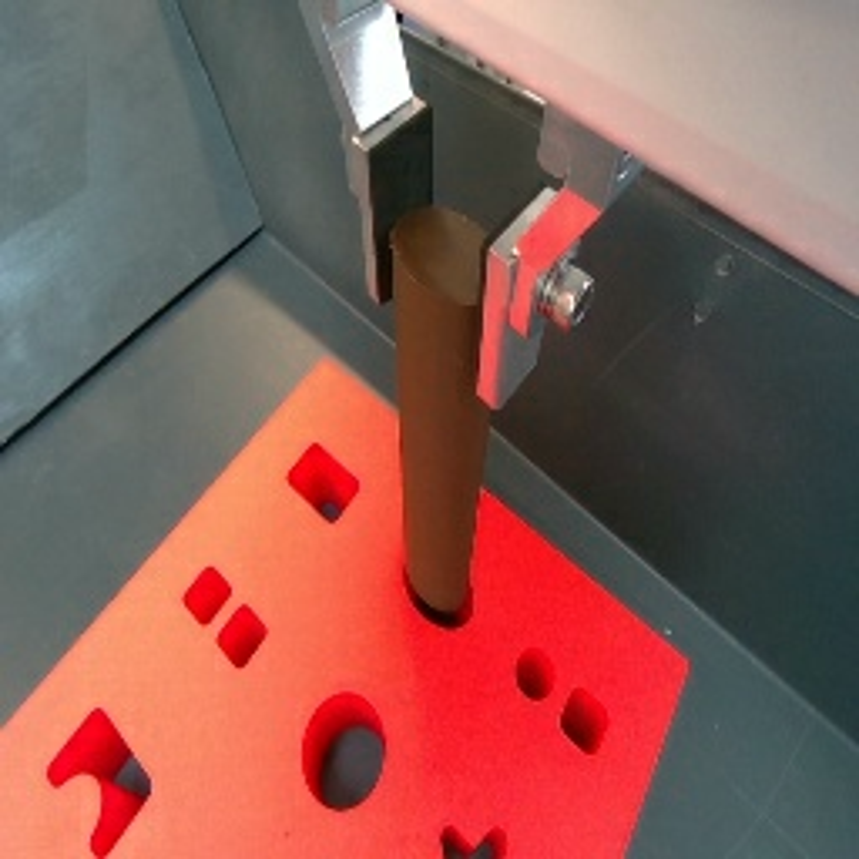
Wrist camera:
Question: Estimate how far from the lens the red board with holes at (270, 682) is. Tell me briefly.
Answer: 0.233 m or so.

